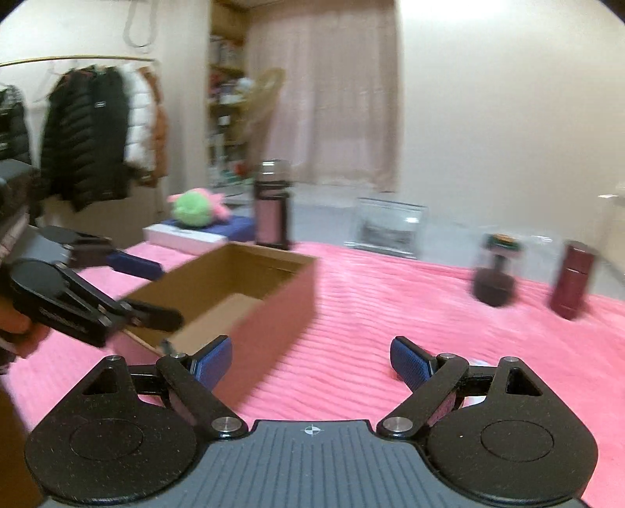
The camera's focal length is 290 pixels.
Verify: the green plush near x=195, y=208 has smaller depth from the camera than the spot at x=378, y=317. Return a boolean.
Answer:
false
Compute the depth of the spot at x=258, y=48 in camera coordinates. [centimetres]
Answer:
Looks like 196.5 centimetres.
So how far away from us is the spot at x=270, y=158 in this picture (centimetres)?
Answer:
The spot at x=270, y=158 sits about 231.7 centimetres away.
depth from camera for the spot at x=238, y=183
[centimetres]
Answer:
That's 221.9 centimetres.
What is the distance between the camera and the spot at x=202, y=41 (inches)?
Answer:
Roughly 61.7 inches.
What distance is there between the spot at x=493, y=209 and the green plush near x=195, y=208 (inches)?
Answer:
It comes to 50.0 inches.
